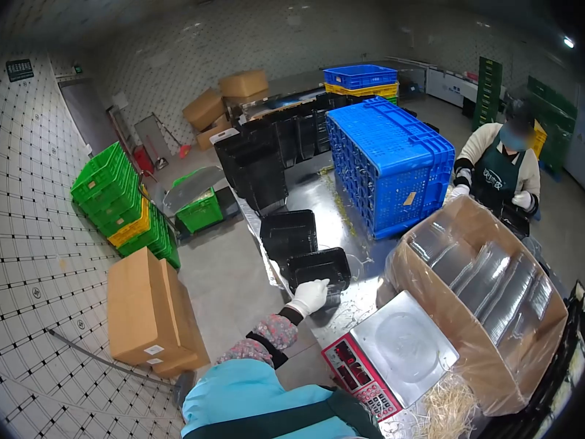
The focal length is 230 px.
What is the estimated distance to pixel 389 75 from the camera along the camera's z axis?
1524mm

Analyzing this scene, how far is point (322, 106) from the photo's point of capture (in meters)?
1.200

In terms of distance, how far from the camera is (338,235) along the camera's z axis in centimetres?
91.4

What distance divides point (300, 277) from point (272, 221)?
21.7cm

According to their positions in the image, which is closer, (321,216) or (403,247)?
(403,247)

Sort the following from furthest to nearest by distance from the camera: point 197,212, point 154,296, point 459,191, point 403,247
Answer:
point 197,212
point 154,296
point 459,191
point 403,247

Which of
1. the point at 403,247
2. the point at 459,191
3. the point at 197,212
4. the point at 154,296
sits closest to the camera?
the point at 403,247

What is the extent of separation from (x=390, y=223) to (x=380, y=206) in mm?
123

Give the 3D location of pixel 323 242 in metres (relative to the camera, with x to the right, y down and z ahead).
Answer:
(0.122, 0.092, 0.889)

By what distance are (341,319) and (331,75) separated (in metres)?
1.803

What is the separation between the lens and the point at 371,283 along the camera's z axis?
75.3cm

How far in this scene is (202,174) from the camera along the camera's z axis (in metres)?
1.999

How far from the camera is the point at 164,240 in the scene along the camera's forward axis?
1.691 m

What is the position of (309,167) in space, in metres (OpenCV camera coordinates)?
(0.101, -0.298, 1.269)

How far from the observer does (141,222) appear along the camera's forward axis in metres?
1.372

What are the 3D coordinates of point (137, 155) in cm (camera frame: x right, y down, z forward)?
(-236.4, -98.2, 275.4)

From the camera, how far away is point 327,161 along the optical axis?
4.322 ft

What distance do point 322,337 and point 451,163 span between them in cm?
73.0

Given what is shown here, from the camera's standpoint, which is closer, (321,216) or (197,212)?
(321,216)

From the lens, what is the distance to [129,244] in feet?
4.593

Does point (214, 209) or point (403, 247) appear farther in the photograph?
point (214, 209)

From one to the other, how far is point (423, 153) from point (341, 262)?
43.9 centimetres

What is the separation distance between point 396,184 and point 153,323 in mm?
1264
